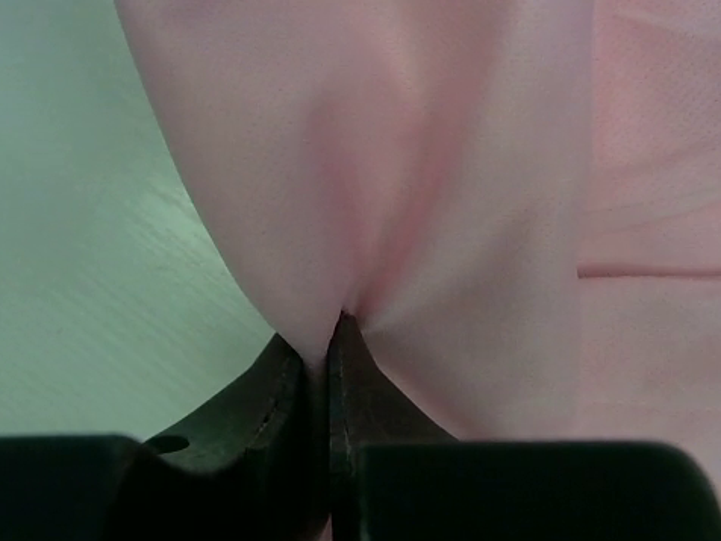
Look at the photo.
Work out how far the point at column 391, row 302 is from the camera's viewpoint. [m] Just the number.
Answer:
0.139
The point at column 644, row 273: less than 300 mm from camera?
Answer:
yes
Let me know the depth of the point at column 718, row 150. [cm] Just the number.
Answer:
13.4
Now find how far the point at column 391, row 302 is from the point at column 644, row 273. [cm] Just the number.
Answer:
6.1
